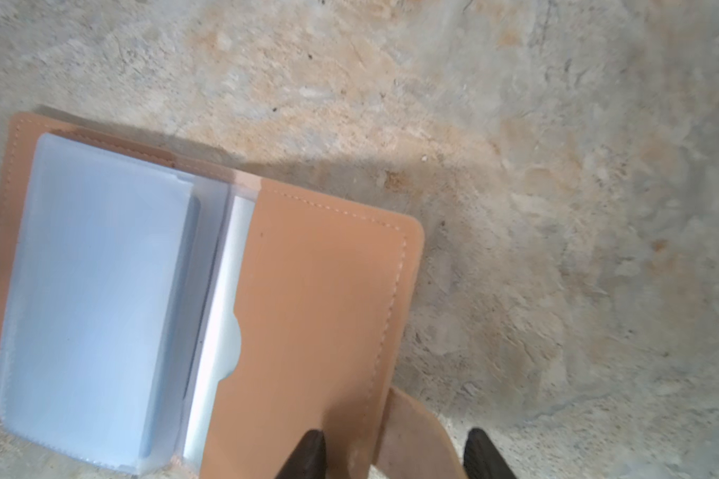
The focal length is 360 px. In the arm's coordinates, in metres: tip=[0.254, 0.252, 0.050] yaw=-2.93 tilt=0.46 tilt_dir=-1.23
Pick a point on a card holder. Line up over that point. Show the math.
Card holder: at (316, 290)
Going straight down, the gripper lands at: (383, 452)
Gap right in the picture ≈ -0.019 m
Gap up in the picture ≈ 0.040 m
Picture right, in the arm's axes = (cos(yaw), sin(yaw)) = (cos(-2.93), sin(-2.93)) = (-0.978, -0.210)
Picture up, in the arm's axes = (-sin(yaw), cos(yaw)) = (0.210, -0.978)
Move = gap right × picture right + gap up × picture up = -0.019 × (-0.978, -0.210) + 0.040 × (0.210, -0.978) = (0.027, -0.035) m
Goal = tip + move = (0.254, 0.252) + (0.027, -0.035) = (0.281, 0.217) m
Length of the move = √(0.027² + (-0.035)²) = 0.044 m
Lined up to begin with (within 0.02 m)? 0.044 ≥ 0.02, so no
